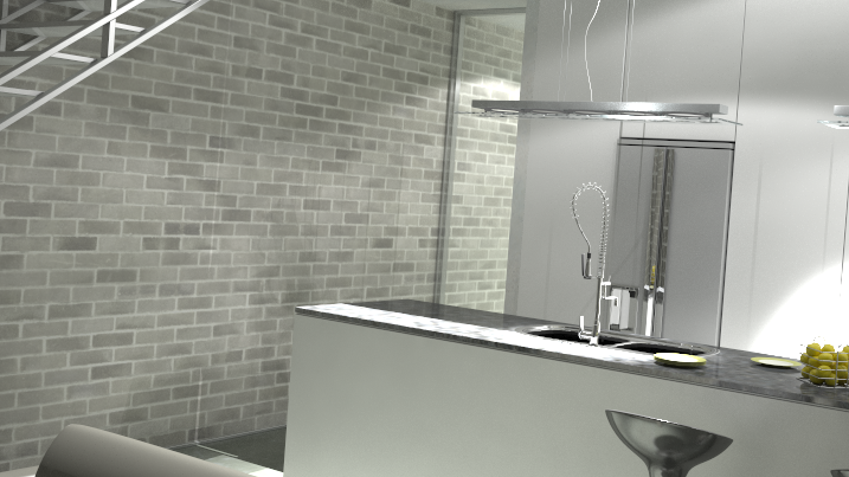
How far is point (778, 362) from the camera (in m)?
4.56
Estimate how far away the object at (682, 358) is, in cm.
438.3
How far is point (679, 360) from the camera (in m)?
4.38
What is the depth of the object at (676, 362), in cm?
438.4
